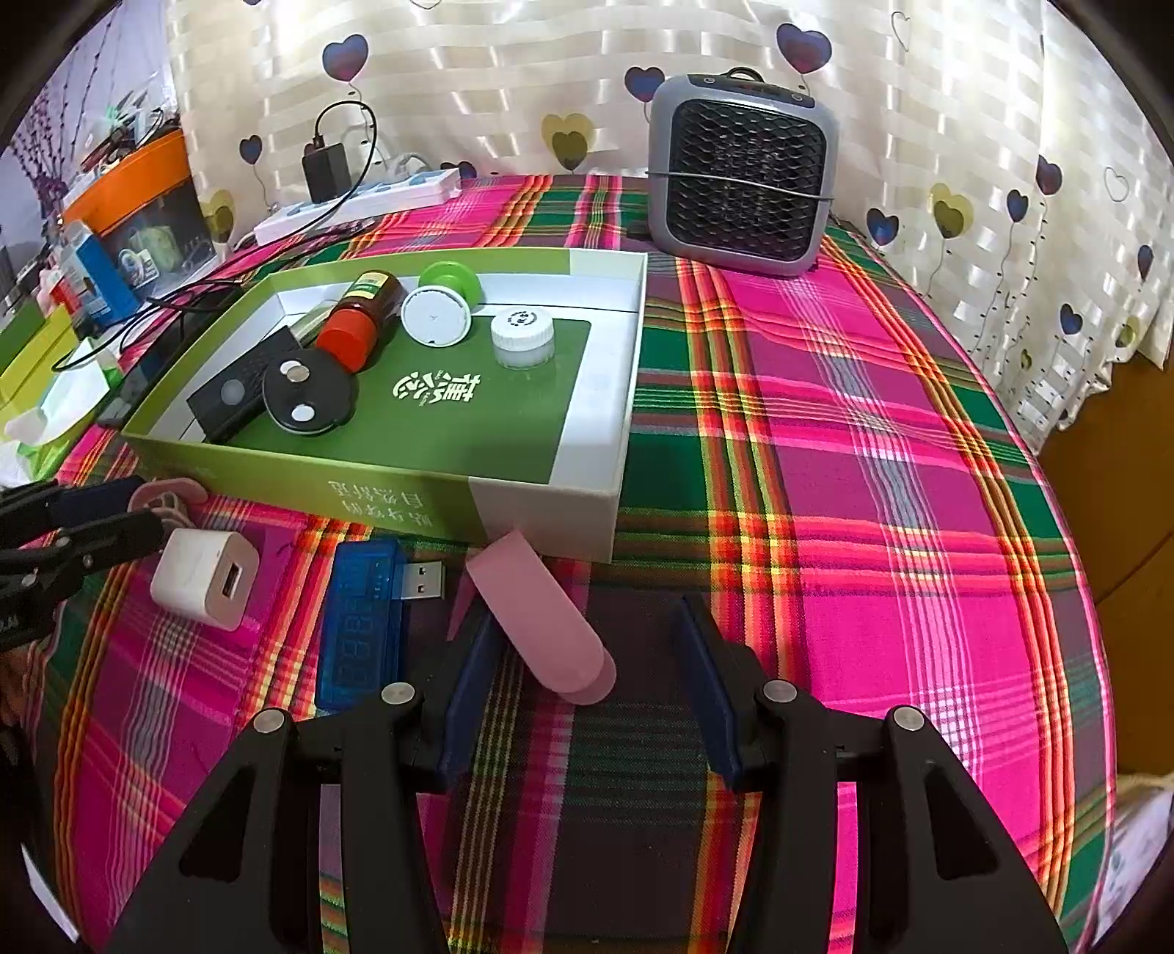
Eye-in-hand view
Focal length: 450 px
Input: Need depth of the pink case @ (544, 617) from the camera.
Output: Roughly 0.102m.
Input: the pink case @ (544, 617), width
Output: 0.017m wide.
